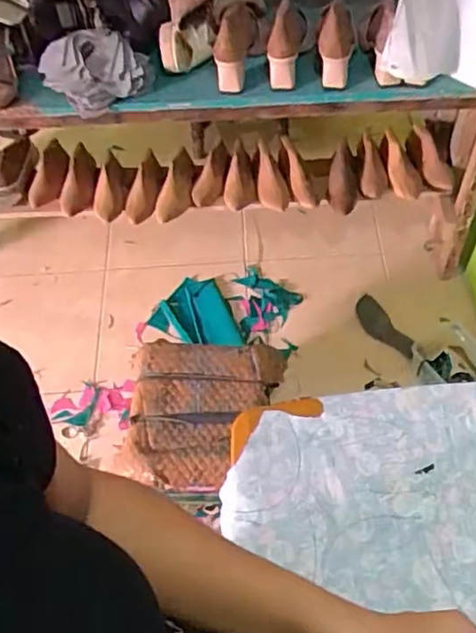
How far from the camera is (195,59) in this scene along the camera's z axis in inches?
50.46

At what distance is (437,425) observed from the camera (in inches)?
26.26

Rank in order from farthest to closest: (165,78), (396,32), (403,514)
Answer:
(165,78)
(396,32)
(403,514)

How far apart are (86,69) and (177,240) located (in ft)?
2.347

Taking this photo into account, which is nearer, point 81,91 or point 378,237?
point 81,91

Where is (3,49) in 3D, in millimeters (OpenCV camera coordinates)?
(-461, -525, 1312)

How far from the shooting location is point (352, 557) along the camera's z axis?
58.3cm

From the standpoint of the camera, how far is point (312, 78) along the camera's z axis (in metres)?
1.285

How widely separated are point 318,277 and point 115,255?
628 mm

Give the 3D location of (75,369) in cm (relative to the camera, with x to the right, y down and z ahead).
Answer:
(-43.5, 15.0, 168.7)

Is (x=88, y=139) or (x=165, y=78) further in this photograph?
(x=88, y=139)

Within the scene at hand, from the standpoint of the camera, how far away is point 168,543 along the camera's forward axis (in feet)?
1.200

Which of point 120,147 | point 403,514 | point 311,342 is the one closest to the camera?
point 403,514

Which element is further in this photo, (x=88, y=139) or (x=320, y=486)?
(x=88, y=139)

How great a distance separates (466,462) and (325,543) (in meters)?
0.185

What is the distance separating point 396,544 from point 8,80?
3.781ft

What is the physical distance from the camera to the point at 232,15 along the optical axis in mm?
1204

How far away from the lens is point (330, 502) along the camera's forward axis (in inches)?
24.42

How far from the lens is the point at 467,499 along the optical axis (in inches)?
24.17

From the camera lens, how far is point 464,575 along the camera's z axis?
1.850ft

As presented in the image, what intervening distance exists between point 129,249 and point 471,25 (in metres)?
1.113

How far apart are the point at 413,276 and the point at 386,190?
0.299 meters

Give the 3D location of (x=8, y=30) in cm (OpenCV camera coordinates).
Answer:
(-44.7, -56.0, 130.6)
